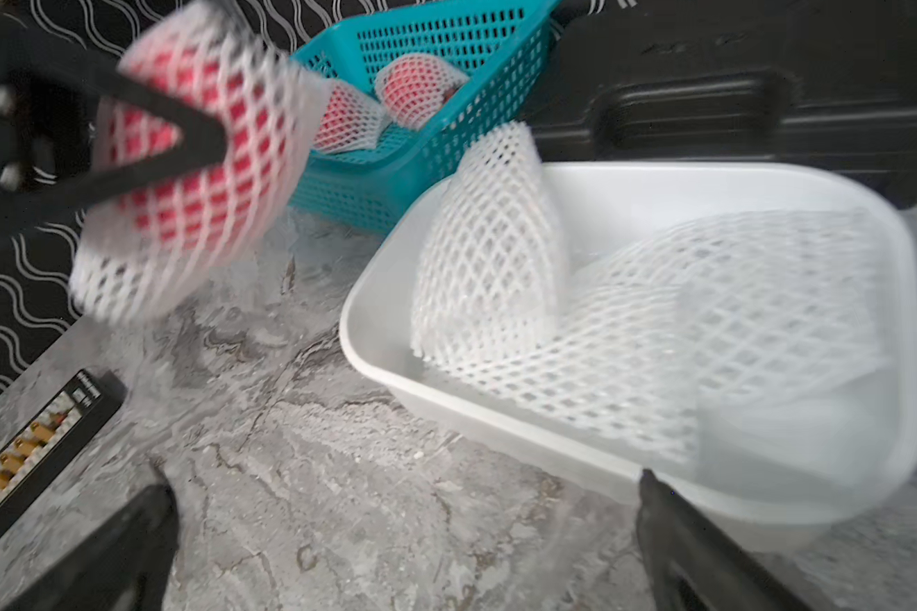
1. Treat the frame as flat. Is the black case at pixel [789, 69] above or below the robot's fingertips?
above
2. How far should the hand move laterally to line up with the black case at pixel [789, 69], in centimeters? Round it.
22 cm right
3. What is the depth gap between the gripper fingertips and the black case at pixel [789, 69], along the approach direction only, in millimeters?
222 mm
